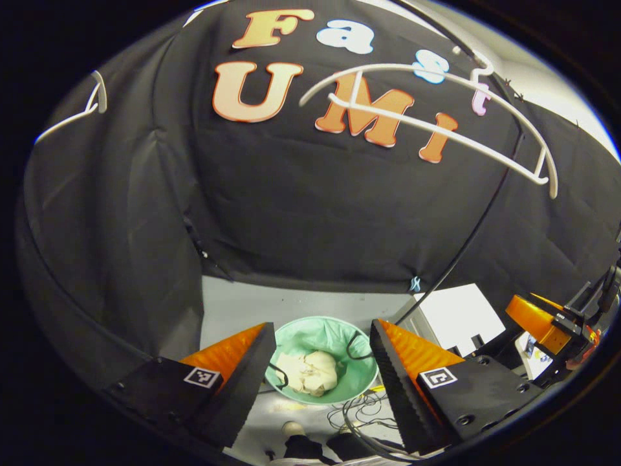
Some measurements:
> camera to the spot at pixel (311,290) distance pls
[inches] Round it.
55 in
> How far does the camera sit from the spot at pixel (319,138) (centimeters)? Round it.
71 cm
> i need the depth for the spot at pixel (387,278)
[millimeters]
1392 mm
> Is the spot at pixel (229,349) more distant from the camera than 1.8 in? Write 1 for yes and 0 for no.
1
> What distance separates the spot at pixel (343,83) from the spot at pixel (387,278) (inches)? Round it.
54 in
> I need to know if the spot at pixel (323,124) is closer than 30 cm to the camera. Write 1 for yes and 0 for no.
0
